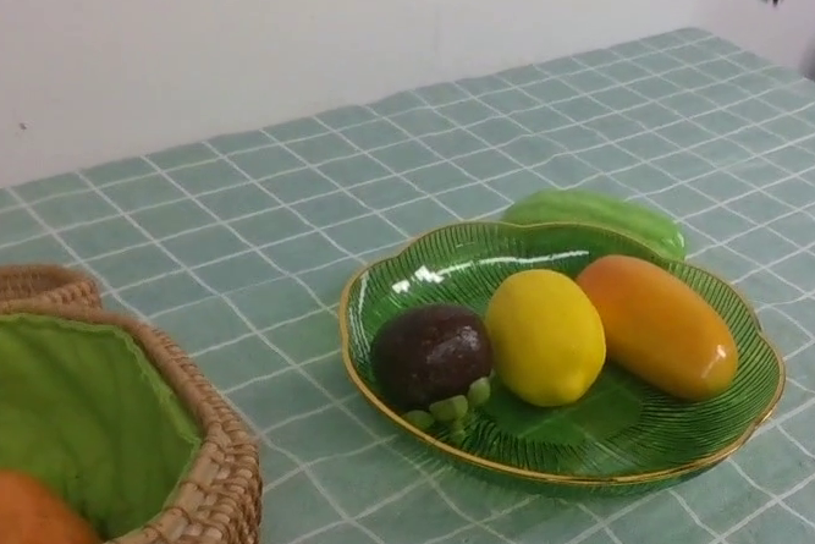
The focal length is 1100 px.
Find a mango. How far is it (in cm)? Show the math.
Pixel: (667, 334)
Opposite edges: (578, 275), (732, 378)
Size in the image = sqrt((732 - 578)^2 + (378 - 275)^2) = 185 px
Actual size: about 10.5 cm
Distance from the camera = focal length * actual size / size in the image = 1100 * 10.5 / 185 = 62.4 cm
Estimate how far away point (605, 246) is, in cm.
68.3
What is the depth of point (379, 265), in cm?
63.1
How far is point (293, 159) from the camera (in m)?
0.80
